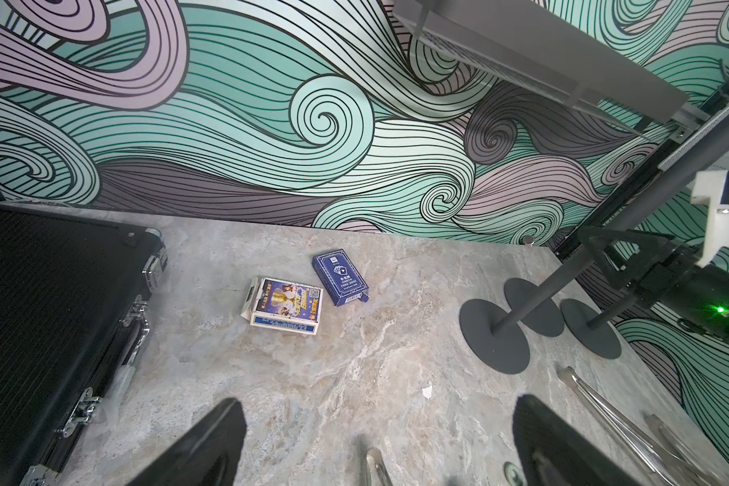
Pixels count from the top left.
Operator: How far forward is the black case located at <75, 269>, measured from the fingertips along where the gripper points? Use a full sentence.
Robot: Along where the gripper points, the separation between its tips and the black case located at <75, 269> is 19.2 centimeters.
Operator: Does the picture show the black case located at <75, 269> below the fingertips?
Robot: No.
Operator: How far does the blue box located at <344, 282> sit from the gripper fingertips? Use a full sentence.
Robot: Measured from the fingertips, the blue box located at <344, 282> is 36.3 centimeters away.
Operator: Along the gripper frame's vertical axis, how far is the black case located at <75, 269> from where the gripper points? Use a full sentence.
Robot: The up/down offset of the black case located at <75, 269> from the tool axis, in the end effector's frame, is 6.2 centimeters down.
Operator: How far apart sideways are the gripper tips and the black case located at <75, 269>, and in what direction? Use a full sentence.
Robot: The sideways correction needed to align the end effector with the black case located at <75, 269> is 32.6 centimeters to the left.
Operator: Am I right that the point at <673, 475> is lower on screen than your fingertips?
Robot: Yes.
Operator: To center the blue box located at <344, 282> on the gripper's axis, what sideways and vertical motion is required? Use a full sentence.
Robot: The in-plane displacement from the gripper axis to the blue box located at <344, 282> amounts to 5.7 centimeters to the left and 16.3 centimeters down.
